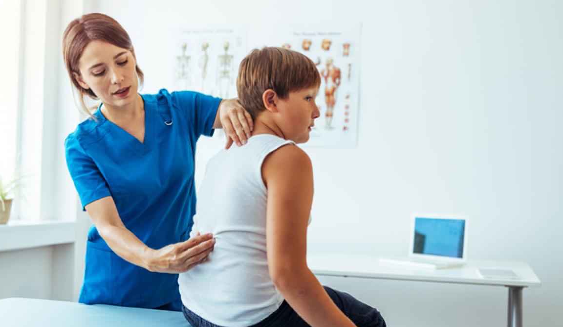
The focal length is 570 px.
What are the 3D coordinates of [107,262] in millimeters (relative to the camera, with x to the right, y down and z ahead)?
(-467, 264, 1534)

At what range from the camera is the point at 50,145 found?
11.0ft

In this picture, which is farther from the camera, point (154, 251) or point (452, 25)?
point (452, 25)

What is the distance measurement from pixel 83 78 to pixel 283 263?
0.80 metres

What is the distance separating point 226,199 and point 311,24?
220 centimetres

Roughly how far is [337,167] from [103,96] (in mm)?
1800

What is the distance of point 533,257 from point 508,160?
492 millimetres

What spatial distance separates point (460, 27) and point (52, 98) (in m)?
2.31

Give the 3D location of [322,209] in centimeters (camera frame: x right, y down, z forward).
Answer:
(22, 25, 311)

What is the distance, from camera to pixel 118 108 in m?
1.53

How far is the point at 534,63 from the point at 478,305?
4.05 ft

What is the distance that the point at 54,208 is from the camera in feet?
11.0

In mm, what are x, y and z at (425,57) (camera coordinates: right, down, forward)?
(749, -549, 2978)

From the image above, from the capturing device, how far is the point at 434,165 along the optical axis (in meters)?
2.94

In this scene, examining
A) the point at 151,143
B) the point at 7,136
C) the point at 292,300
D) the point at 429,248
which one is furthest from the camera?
the point at 7,136

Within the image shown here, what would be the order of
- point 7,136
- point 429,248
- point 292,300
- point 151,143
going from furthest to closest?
point 7,136, point 429,248, point 151,143, point 292,300

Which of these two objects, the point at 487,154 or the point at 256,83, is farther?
the point at 487,154

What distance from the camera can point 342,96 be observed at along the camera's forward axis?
310cm

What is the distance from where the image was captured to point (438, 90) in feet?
9.70

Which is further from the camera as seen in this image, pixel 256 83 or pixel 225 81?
pixel 225 81

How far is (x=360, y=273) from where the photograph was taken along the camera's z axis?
233 cm

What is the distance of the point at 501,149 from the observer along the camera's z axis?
9.40 feet

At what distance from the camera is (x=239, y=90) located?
50.7 inches
